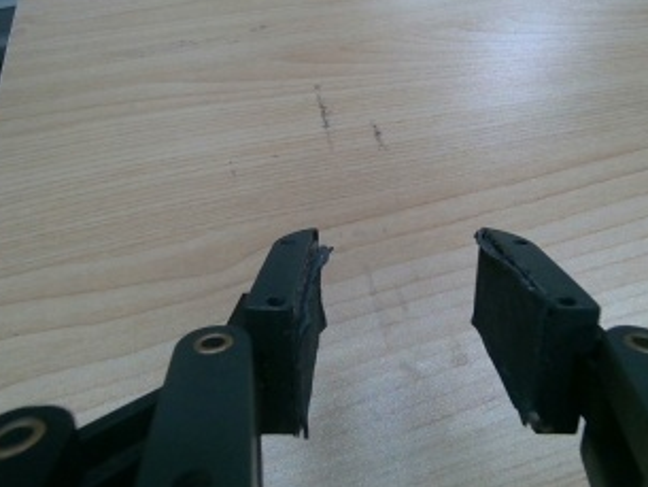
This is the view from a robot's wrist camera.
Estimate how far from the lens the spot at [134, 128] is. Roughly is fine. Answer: 213 millimetres
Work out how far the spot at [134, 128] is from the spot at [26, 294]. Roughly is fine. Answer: 84 millimetres
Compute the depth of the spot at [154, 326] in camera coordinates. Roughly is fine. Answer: 160 millimetres
